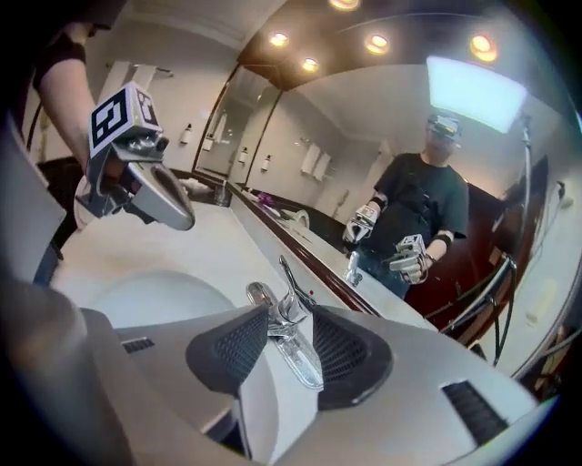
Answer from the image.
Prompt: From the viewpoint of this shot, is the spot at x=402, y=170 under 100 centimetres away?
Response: yes

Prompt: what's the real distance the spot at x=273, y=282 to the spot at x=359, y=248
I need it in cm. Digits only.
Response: 61

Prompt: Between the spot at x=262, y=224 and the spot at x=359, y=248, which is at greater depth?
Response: spot at x=359, y=248

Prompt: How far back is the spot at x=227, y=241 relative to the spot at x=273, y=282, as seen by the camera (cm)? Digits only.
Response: 10

